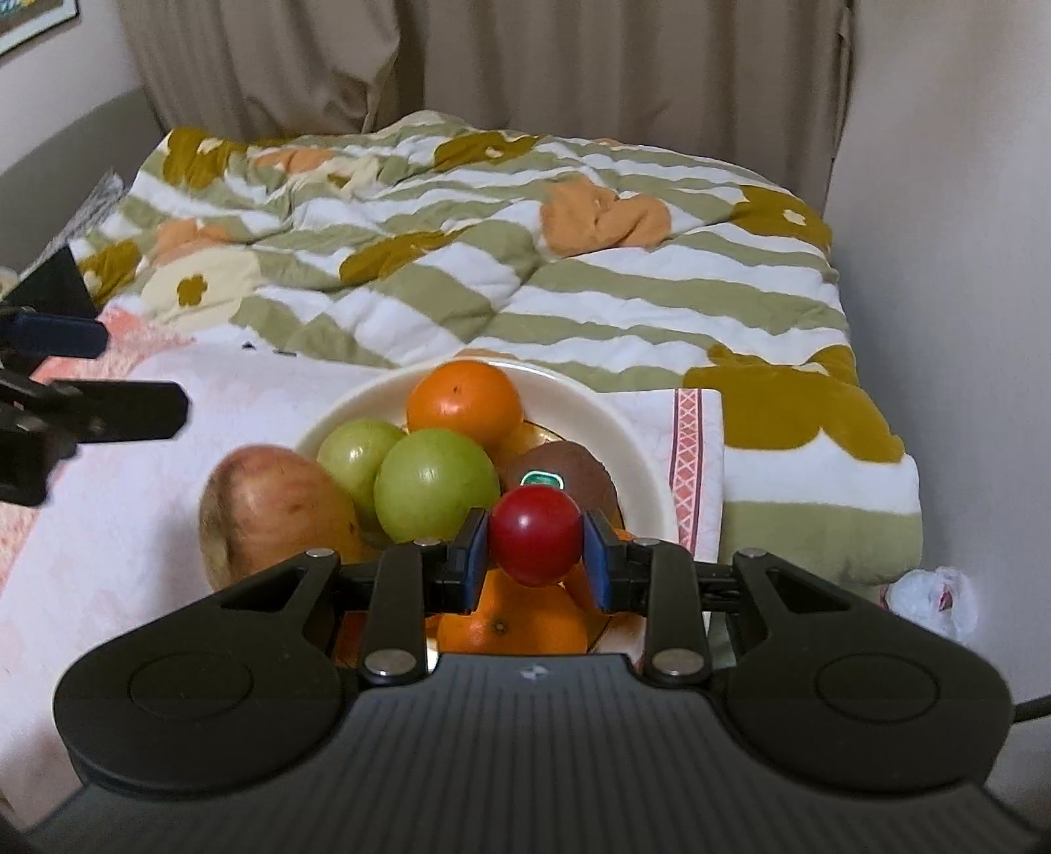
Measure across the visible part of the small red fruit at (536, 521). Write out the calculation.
Physical size ≈ 3.0 cm
Endpoints: (536, 483), (536, 586)
Apparent size = 586 - 483 = 103 px
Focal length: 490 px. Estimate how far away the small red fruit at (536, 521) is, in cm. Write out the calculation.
Depth = focal length * physical size / apparent size = 490 * 3.0 / 103 = 14.3 cm
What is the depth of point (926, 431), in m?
0.570
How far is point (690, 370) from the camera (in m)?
0.480
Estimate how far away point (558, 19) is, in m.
0.945
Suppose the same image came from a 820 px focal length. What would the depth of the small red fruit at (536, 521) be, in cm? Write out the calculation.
Depth = focal length * physical size / apparent size = 820 * 3.0 / 103 = 23.9 cm
